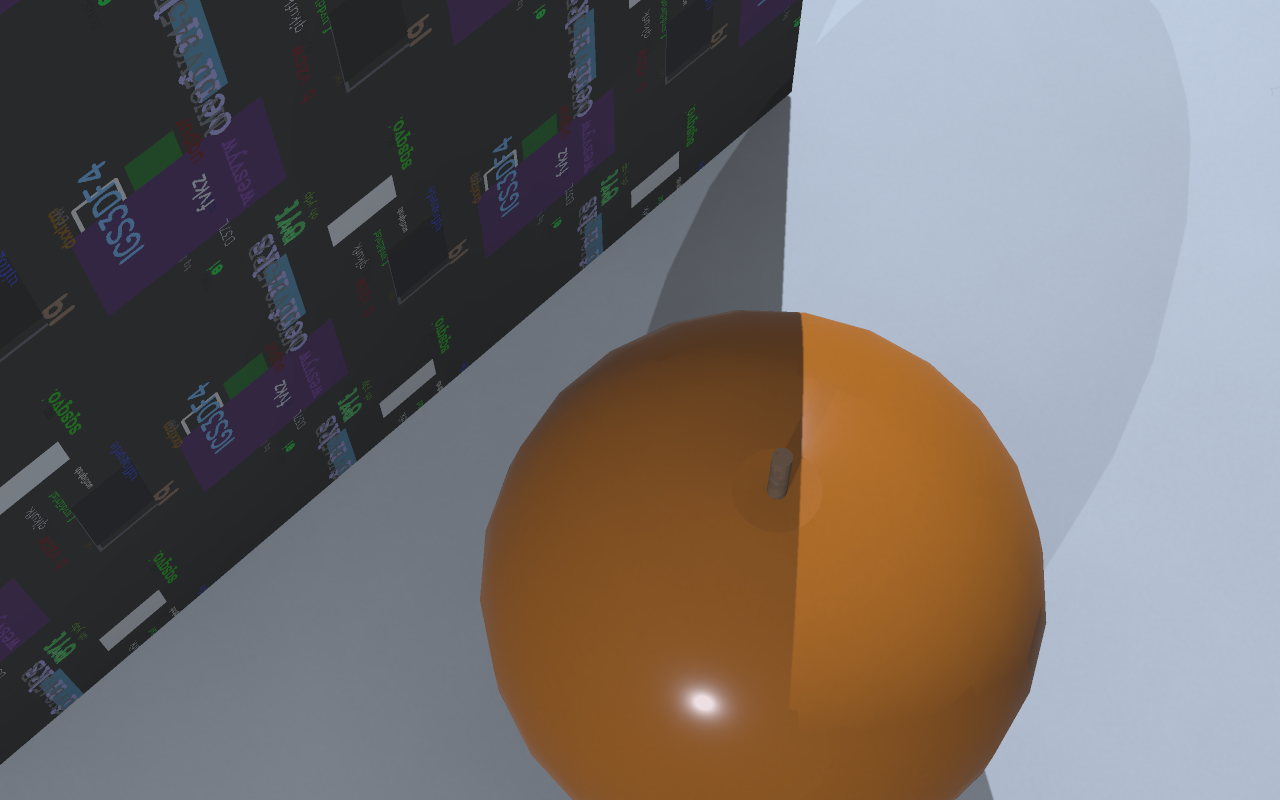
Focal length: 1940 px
the spot at x=75, y=422 depth estimate (centimeters) = 24.4
the spot at x=648, y=224 depth value (centimeters) = 33.7
the spot at x=866, y=366-the spot at x=800, y=309 closer to camera = spot at x=866, y=366
